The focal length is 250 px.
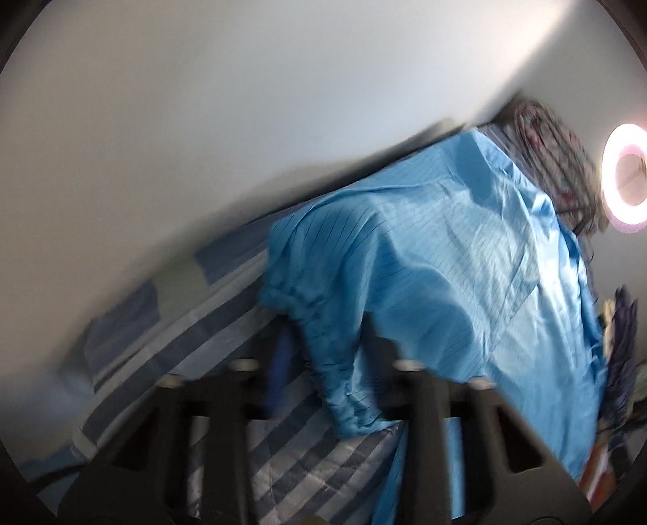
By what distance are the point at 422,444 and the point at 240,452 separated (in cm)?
4.5

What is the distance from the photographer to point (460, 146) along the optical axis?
9.86 inches

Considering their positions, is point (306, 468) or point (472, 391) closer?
point (472, 391)

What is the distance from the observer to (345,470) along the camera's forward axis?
3.70 inches

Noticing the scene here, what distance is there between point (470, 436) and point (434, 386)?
0.073 ft

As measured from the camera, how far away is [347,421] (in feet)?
0.324

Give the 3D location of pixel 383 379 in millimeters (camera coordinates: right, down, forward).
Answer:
(20, 40, 74)

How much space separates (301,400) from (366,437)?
4.3 centimetres

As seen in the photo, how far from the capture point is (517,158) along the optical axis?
65.8 centimetres

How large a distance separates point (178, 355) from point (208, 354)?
0.050ft

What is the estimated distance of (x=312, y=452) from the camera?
95 mm

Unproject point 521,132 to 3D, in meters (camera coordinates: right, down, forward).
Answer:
(0.886, -0.558, 0.747)

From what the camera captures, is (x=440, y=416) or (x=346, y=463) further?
(x=346, y=463)

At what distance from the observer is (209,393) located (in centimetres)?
6.2

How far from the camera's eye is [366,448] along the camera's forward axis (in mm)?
104

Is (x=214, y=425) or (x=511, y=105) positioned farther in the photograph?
(x=511, y=105)

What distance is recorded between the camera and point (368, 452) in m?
0.103

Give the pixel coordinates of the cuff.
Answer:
(319, 347)
